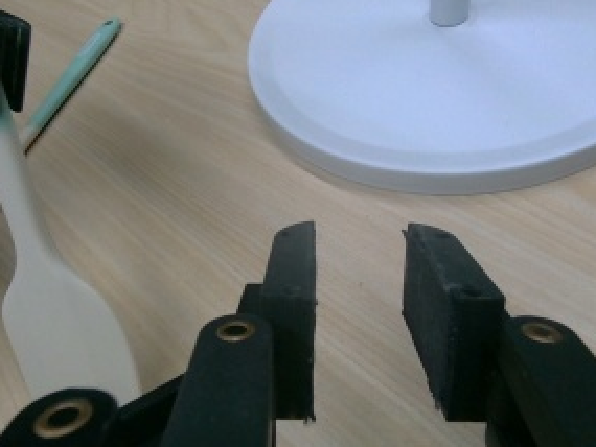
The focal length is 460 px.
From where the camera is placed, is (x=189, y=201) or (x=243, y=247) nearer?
(x=243, y=247)

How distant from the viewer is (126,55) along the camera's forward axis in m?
0.295

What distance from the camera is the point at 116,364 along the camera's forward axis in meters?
0.133

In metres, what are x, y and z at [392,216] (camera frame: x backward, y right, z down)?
(-0.177, 0.037, -0.003)

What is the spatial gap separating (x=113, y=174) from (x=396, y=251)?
146 mm

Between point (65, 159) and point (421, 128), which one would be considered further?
point (65, 159)

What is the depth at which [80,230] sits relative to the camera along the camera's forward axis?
213mm

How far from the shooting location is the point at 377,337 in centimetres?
15.1

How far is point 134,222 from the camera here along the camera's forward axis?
0.683 ft

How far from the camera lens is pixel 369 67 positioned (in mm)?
216

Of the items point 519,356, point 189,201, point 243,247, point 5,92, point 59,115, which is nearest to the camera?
point 519,356

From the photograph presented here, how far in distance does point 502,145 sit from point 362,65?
81mm

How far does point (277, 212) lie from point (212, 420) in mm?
141

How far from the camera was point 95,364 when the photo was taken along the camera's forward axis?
0.435 ft

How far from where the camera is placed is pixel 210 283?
7.07 inches

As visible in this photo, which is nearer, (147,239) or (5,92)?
(5,92)

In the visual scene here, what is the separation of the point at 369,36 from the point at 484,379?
19.8 centimetres

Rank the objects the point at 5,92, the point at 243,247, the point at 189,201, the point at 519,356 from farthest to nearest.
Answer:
1. the point at 189,201
2. the point at 243,247
3. the point at 5,92
4. the point at 519,356

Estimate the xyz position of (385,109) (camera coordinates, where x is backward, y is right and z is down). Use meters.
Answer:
(-0.197, 0.039, -0.050)

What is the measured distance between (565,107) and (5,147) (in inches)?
7.49

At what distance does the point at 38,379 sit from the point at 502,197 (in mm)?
168

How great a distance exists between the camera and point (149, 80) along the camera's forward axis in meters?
0.272

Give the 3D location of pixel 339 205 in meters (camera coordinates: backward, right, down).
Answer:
(-0.186, 0.017, -0.007)
